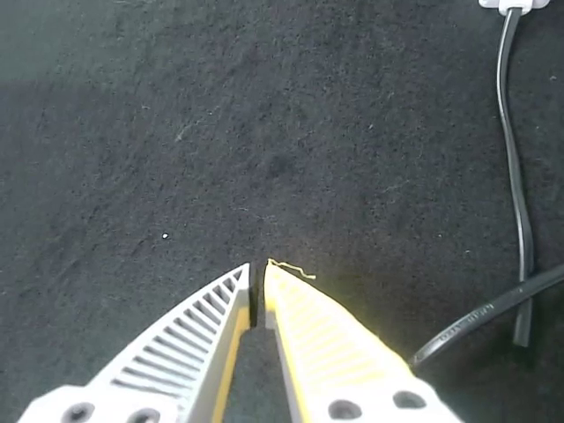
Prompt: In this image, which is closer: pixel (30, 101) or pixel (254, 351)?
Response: I'd say pixel (254, 351).

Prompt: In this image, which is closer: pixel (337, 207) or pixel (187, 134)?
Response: I'd say pixel (337, 207).

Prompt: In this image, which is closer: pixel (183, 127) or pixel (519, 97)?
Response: I'd say pixel (519, 97).

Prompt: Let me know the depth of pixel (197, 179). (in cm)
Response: 18.9 cm, roughly.

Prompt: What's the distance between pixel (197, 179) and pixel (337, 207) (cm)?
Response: 6.8 cm or so.

